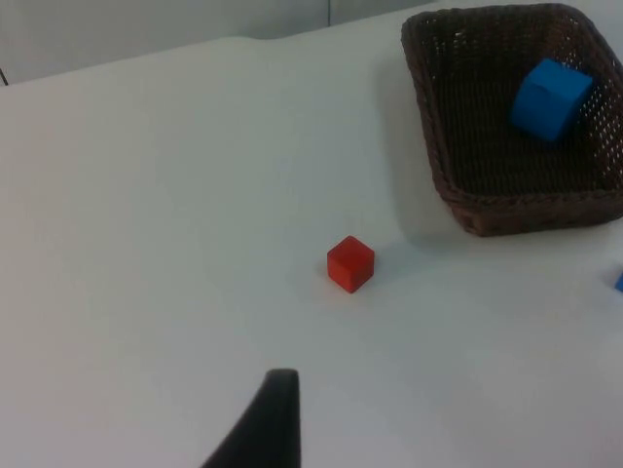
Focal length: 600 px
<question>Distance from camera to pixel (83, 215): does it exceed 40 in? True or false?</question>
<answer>false</answer>
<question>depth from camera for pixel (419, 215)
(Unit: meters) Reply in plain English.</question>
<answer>The distance from the camera to pixel (419, 215) is 0.542 m.</answer>
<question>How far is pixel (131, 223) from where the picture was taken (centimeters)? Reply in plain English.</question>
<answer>Seen from the camera, pixel (131, 223) lies at a depth of 54.3 cm.</answer>
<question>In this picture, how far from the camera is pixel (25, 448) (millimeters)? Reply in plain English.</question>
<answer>The distance from the camera to pixel (25, 448) is 410 mm.</answer>
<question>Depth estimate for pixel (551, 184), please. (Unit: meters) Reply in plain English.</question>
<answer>The distance from the camera to pixel (551, 184) is 0.546 m.</answer>
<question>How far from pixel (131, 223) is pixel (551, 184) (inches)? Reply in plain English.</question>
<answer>Going straight from pixel (551, 184) to pixel (131, 223) covers 15.1 in.</answer>
